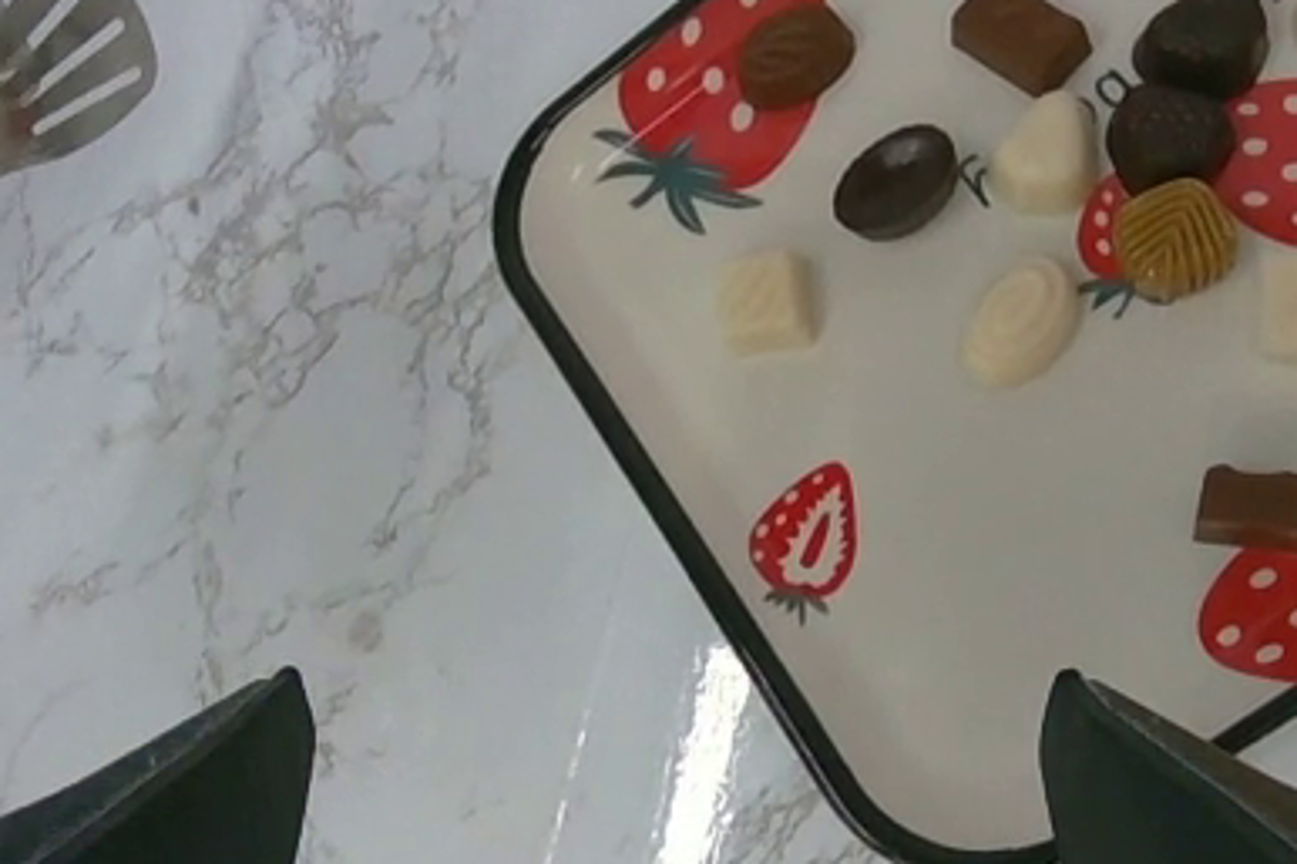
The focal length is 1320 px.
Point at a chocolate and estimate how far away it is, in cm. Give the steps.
Pixel: (1170, 136)
Opposite edges: (1105, 144), (1232, 125)
Span in the image = sqrt((1232 - 1105)^2 + (144 - 125)^2) = 128 px
Real span ≈ 3.1 cm
Depth = focal length * real span / span in the image = 1320 * 3.1 / 128 = 32.0 cm
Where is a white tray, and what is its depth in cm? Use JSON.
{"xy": [1029, 630], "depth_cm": 34.2}
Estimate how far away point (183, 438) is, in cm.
45.3
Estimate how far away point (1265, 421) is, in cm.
33.1
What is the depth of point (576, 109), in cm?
40.4
